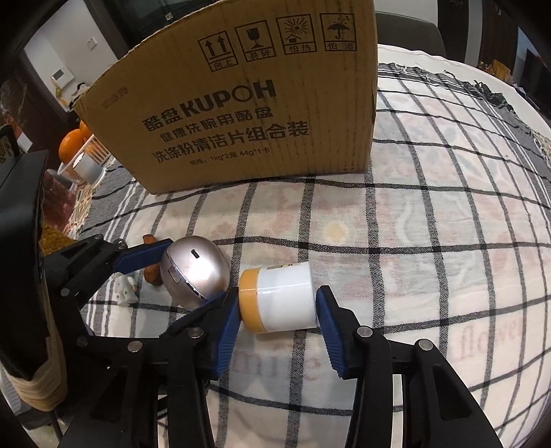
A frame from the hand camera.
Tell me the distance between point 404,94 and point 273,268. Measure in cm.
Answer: Around 30.4 cm
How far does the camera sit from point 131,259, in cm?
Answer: Around 13.0 cm
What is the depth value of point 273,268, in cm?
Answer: Around 11.8 cm
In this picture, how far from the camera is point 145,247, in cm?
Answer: Around 14.1 cm
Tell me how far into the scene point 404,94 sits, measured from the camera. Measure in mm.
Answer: Around 213 mm
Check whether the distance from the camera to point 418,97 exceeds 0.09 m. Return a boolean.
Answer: True
